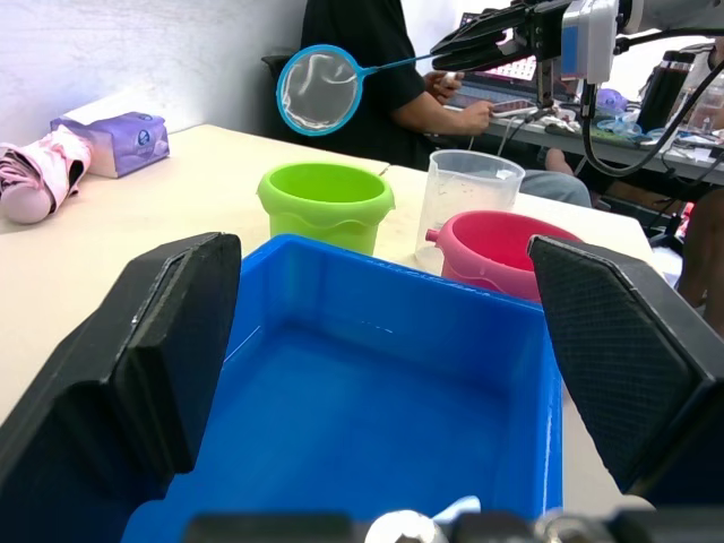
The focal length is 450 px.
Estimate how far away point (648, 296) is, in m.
0.066
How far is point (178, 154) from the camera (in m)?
0.736
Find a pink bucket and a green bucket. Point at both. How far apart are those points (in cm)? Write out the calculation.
Pink bucket: pixel (483, 243), depth ≈ 39.1 cm
Green bucket: pixel (355, 208), depth ≈ 36.4 cm
Offset in the image plane ≈ 11.4 cm
Depth offset = 39.1 − 36.4 = 2.7 cm
Distance = √(offset in the image plane² + depth offset²) = √(11.4² + 2.7²) = 11.7 cm
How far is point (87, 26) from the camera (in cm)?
67.2
